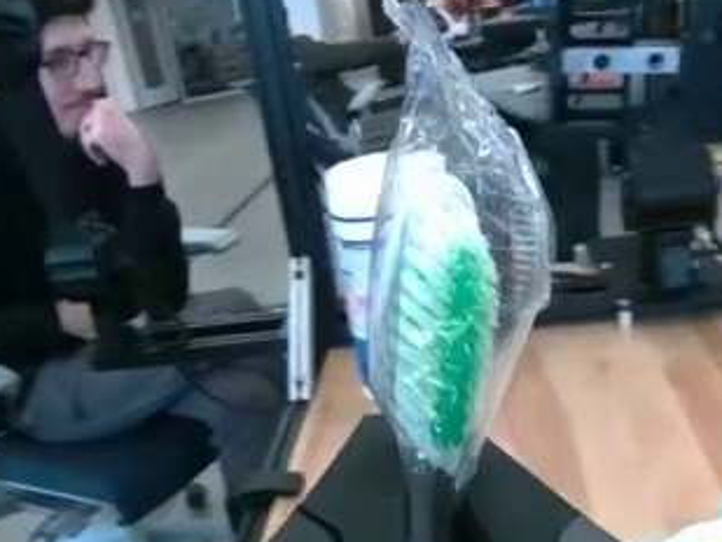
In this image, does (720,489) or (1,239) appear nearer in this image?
(720,489)

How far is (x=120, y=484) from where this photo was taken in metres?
1.305

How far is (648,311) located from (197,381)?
0.874 m

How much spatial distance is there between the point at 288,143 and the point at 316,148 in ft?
0.092

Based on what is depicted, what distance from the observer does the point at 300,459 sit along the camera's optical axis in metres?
0.632

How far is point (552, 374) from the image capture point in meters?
0.699

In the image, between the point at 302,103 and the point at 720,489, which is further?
the point at 302,103

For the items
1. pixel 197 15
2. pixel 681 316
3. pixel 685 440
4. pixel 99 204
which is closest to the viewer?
pixel 685 440

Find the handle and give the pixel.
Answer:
(419, 508)

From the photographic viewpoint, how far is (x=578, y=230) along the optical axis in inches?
46.58

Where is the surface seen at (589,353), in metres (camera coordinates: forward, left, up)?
(0.727, -0.219, -0.080)

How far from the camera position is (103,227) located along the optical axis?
82.2 cm

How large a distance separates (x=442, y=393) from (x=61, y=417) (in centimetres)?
142.4

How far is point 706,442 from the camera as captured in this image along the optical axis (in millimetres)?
564

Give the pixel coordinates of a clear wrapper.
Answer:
(442, 339)

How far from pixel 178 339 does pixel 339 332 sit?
19.8 cm

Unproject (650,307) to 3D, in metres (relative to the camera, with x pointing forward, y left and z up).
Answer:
(0.771, -0.293, -0.038)

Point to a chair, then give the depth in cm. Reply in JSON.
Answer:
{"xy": [115, 473], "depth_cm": 131.5}

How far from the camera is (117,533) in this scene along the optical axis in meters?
1.624

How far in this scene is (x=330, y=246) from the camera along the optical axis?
0.796 meters
